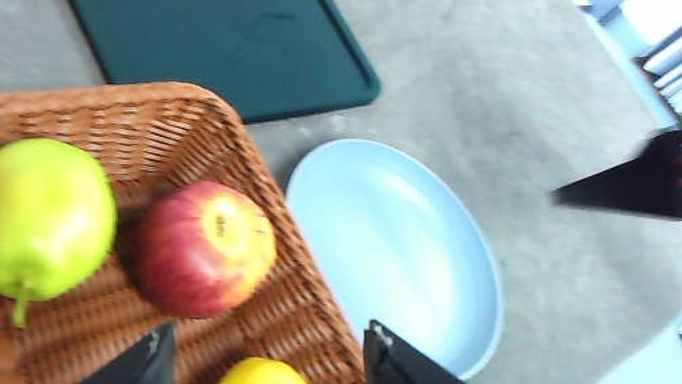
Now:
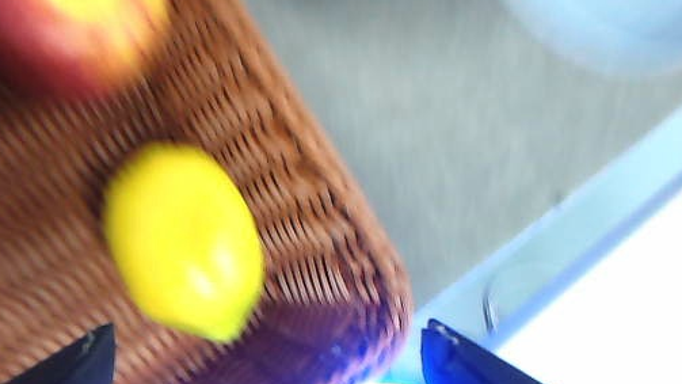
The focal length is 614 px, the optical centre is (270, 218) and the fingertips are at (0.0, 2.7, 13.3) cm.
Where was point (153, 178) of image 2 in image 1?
[259, 376]
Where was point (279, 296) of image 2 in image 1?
out of view
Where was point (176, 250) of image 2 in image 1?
out of view
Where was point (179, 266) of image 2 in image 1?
out of view
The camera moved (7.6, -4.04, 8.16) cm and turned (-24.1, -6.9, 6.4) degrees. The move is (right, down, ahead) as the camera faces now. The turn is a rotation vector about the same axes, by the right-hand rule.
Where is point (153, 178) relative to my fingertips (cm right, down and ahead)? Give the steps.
Same point in image 1: (259, 376)
Lens distortion: small
Without the rotation = (259, 376) rotated by (24.1, 6.9, -6.4) degrees = (337, 110)
Shift in x = 337 − 153 = 184 px
Pixels from centre = 337 − 270 = 67 px
Depth = (focal length × move right − pixels from centre × move ahead) / shift = (614 × 7.6 − 67 × 8.16) / 184 = (4666.4 − 546.72) / 184 = 4119.68 / 184 = 22.4 cm
Right of the camera = (x − centre x) × depth / focal length = (153 − 270) × 22.4 / 614 = -4.3 cm
Down from the camera = (y − centre y) × depth / focal length = (178 − 218) × 22.4 / 614 = -1.5 cm
Offset = (right, down, depth) − fingertips = (-4.3, -1.5, 22.4) − (0.0, 2.7, 13.3) = (-4.3, -4.2, 9.1) cm
Between the fingers? no
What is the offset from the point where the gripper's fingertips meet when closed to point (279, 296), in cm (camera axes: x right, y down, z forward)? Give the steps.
Same point in image 1: out of view, so can't triangulate
Estimated depth ≈ 28.8 cm
Right of the camera = (x − centre x) × depth / focal length = (279 − 270) × 28.8 / 614 = 0.4 cm
Down from the camera = (y − centre y) × depth / focal length = (296 − 218) × 28.8 / 614 = 3.7 cm
Offset = (right, down, depth) − fingertips = (0.4, 3.7, 28.8) − (0.0, 2.7, 13.3) = (0.4, 1.0, 15.5) cm
Between the fingers? no
